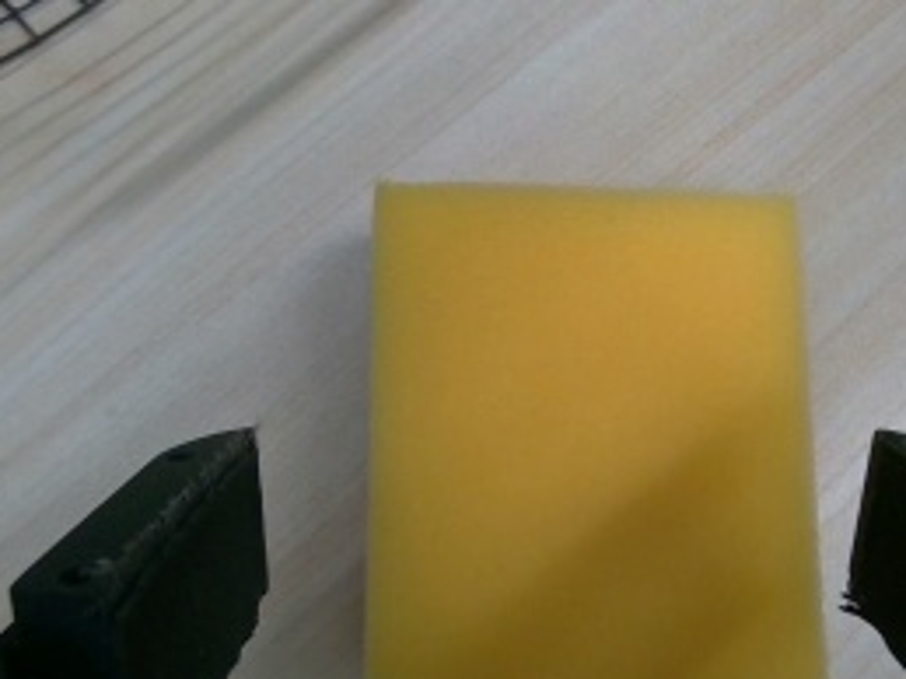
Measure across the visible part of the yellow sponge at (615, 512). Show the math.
Physical size ≈ 6.5 cm
Opposite edges: (372, 512), (809, 512)
Size in the image = 809 − 372 = 437 px
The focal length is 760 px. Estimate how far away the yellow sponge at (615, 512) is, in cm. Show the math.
Distance = focal length × physical size ÷ size in the image = 760 × 6.5 ÷ 437 = 11.3 cm
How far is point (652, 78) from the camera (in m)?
0.158
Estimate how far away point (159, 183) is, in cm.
14.8
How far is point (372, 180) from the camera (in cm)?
15.1
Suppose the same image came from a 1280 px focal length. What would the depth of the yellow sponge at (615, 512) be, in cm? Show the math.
Distance = focal length × physical size ÷ size in the image = 1280 × 6.5 ÷ 437 = 19.0 cm
